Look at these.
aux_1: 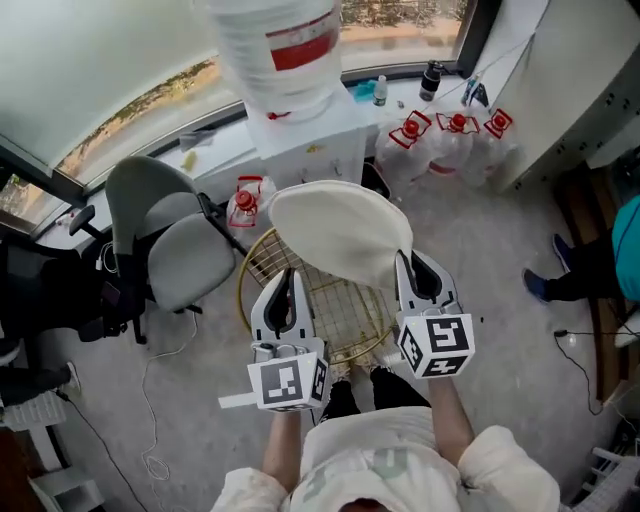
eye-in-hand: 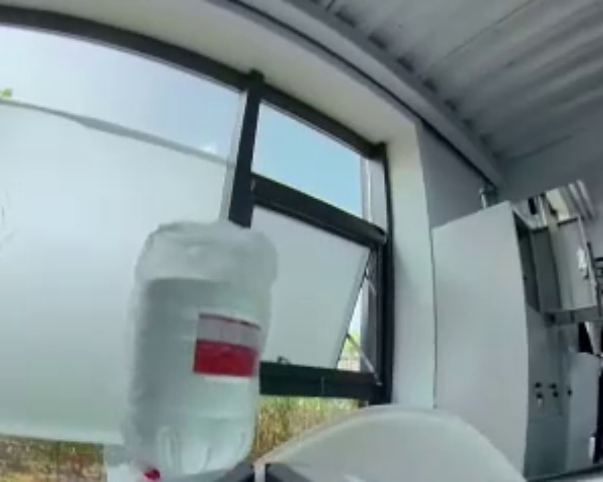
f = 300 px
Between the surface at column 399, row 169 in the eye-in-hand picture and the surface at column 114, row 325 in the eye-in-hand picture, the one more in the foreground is the surface at column 114, row 325 in the eye-in-hand picture.
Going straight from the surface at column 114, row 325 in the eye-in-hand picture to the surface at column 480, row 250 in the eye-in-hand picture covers 5 feet.
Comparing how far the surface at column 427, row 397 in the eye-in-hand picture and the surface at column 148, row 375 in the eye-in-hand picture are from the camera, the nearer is the surface at column 148, row 375 in the eye-in-hand picture.
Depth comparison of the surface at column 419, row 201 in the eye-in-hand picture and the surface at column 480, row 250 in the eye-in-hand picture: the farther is the surface at column 419, row 201 in the eye-in-hand picture.
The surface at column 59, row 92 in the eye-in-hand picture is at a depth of 3 feet.
